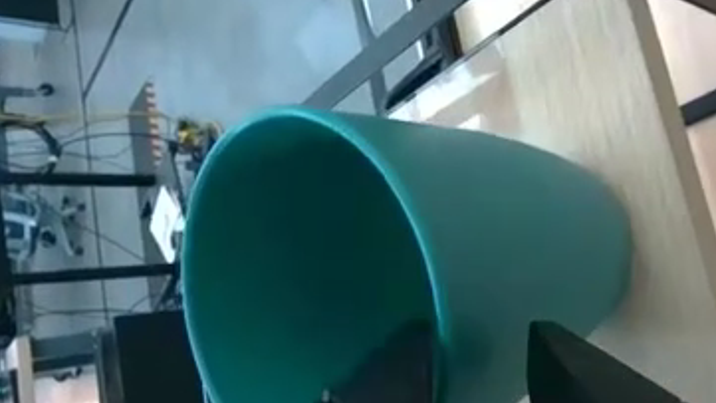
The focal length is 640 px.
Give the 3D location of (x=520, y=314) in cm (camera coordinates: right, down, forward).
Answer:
(3.0, 2.1, 11.5)

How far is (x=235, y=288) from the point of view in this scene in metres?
0.14

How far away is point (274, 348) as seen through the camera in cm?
14.4

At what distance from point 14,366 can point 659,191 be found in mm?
2739

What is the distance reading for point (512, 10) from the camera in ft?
1.38

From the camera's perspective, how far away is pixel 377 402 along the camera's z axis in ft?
0.24

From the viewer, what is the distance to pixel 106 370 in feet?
8.01

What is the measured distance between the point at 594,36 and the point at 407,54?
0.24 metres

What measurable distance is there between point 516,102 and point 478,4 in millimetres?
249

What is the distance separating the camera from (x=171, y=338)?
2483 millimetres

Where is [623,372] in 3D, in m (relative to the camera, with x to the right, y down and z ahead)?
(0.034, 0.022, 0.078)

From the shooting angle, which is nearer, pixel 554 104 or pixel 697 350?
pixel 697 350

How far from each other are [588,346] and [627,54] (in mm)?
121

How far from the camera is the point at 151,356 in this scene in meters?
2.42

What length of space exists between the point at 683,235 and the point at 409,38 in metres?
0.10

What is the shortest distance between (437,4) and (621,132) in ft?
0.22

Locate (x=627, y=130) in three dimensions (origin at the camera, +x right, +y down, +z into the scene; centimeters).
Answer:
(7.9, -2.1, 18.2)

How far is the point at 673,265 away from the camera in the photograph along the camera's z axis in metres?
0.17

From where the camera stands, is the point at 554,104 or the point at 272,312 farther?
the point at 554,104

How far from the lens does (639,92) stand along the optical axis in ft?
0.59
